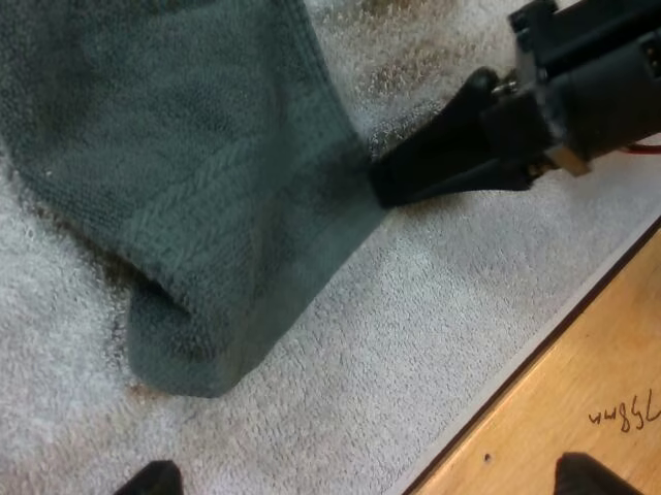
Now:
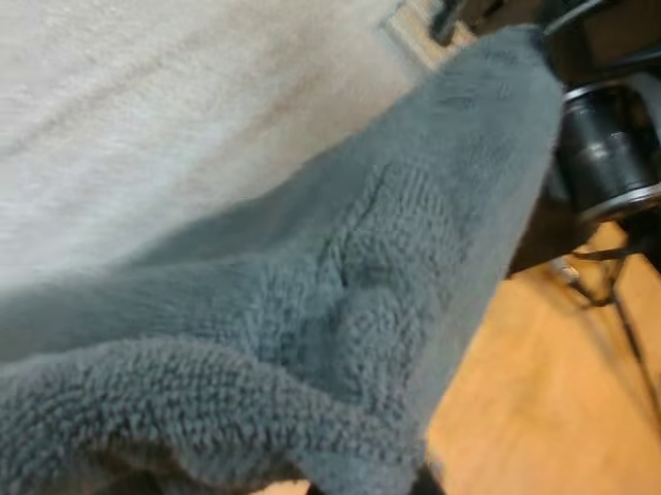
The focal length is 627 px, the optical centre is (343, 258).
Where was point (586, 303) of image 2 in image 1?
out of view
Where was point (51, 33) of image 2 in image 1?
out of view
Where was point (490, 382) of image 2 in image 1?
out of view
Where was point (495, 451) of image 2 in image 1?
out of view
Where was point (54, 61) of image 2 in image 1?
out of view
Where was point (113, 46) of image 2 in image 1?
out of view
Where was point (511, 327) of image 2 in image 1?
out of view
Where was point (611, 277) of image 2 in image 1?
out of view
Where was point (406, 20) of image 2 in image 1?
out of view
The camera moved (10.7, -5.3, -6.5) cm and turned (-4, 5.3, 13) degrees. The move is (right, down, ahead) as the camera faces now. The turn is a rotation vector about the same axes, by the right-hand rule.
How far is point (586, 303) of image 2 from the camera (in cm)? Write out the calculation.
In image 1: out of view, so can't triangulate
Depth by eye: about 62.1 cm
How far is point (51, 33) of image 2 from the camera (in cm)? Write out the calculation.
In image 1: out of view, so can't triangulate
Depth by eye: about 39.0 cm
